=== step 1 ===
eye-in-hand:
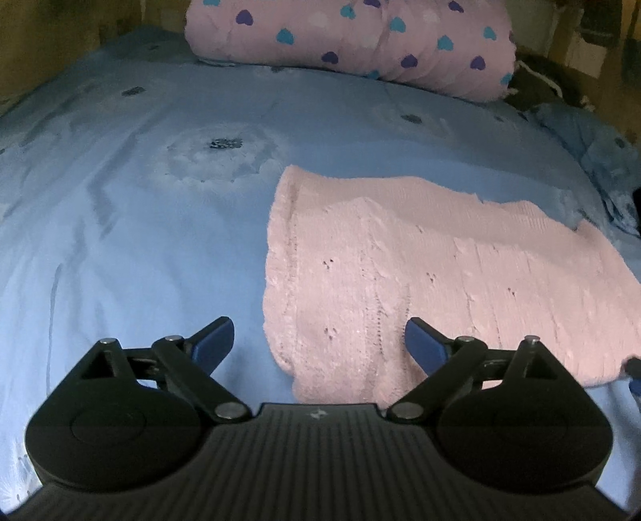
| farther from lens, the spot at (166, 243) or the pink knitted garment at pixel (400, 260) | The spot at (166, 243). |
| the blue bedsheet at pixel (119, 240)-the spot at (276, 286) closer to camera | The spot at (276, 286). |
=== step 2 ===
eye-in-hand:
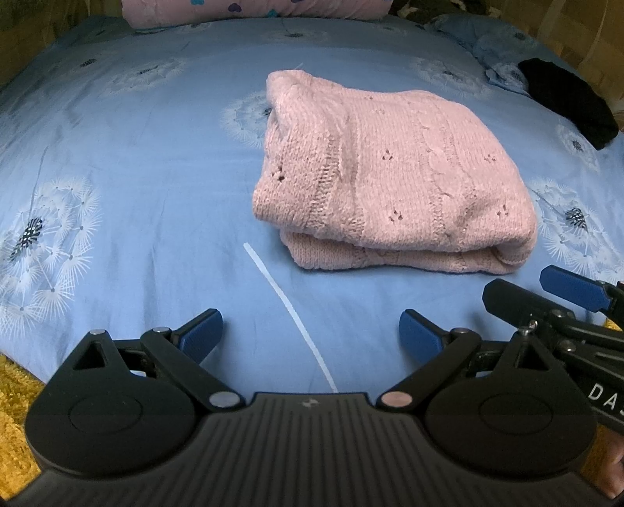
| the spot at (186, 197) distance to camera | 214mm. |
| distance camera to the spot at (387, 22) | 787mm. |
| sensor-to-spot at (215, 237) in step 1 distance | 246mm. |
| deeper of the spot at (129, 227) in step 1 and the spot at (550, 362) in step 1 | The spot at (129, 227) in step 1. |
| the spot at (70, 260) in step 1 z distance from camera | 205mm. |
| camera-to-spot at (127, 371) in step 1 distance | 70mm. |
